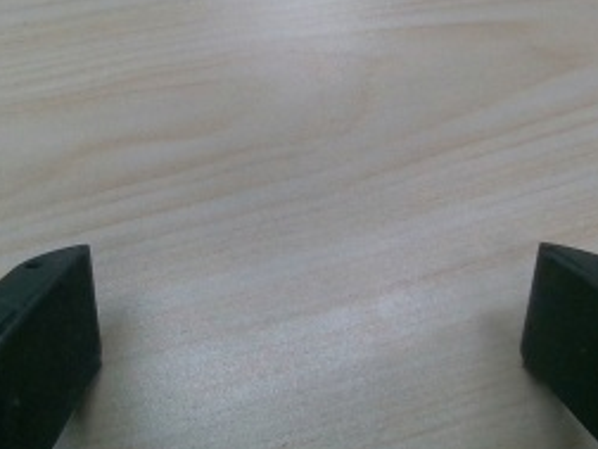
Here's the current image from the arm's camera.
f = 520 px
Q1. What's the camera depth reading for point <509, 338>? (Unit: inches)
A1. 4.1 inches.

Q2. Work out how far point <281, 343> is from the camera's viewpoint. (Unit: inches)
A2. 3.9 inches.

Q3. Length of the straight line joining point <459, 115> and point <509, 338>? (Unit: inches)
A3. 2.3 inches.

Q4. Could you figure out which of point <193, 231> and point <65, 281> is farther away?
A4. Point <193, 231>.

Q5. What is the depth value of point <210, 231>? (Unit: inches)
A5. 4.4 inches.

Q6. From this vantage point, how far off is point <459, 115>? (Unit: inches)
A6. 5.3 inches.

